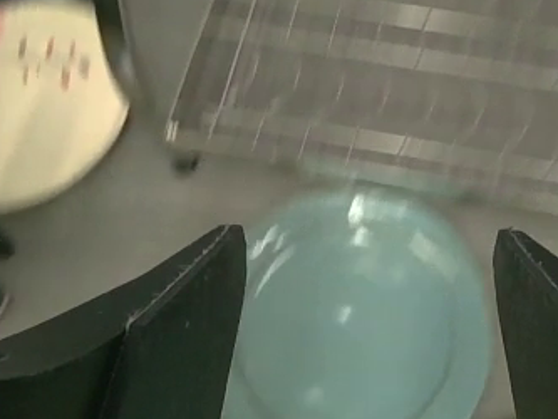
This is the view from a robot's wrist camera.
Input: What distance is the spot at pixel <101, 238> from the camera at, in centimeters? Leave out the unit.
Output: 57.1
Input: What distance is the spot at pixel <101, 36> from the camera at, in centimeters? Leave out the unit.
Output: 42.2
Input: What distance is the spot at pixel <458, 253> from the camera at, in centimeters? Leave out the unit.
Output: 50.3
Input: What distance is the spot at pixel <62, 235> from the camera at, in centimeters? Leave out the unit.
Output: 57.9
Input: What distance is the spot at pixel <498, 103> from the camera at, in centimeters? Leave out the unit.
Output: 54.3
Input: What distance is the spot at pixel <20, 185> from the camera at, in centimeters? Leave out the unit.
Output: 59.6
